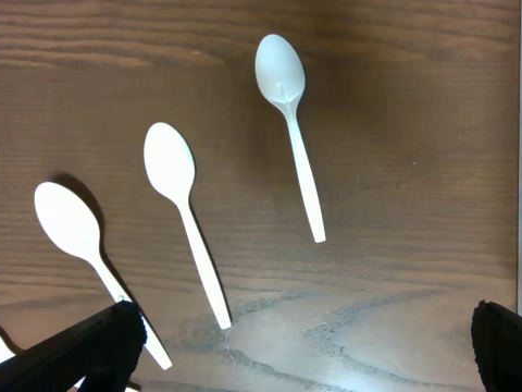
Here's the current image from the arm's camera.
- end effector to the white plastic spoon seen at [64, 213] axial (inches): 6.5
- fingertip aim correction toward the white plastic utensil seen at [276, 63] (inches): left by 0.8; up by 1.7
- left or right from the fingertips to the white plastic spoon seen at [64, 213]: left
